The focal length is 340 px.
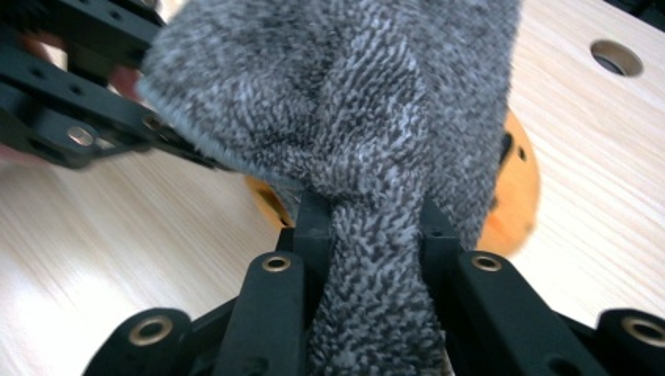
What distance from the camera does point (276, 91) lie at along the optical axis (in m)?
0.087

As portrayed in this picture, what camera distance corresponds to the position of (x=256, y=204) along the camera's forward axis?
0.205 metres

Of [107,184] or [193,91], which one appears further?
[107,184]

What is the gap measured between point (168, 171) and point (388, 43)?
17.4 centimetres

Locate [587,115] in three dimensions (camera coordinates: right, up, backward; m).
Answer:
(0.210, 0.060, -0.278)

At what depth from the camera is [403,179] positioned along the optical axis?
0.077 meters

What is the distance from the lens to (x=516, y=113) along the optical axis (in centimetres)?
26.8

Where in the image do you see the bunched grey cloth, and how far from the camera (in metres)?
[353,94], 0.079 metres

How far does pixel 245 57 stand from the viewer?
0.281 ft

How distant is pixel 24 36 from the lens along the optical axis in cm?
11.8

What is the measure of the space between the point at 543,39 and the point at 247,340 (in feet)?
1.240

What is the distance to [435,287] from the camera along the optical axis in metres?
0.078

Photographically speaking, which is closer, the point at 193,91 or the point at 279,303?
the point at 279,303

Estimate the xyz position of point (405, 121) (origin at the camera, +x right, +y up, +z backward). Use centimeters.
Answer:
(1.7, 1.5, -7.8)

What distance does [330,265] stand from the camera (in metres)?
0.076

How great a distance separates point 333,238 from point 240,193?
0.142 meters

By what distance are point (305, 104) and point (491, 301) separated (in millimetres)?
62

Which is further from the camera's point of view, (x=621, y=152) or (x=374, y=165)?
(x=621, y=152)
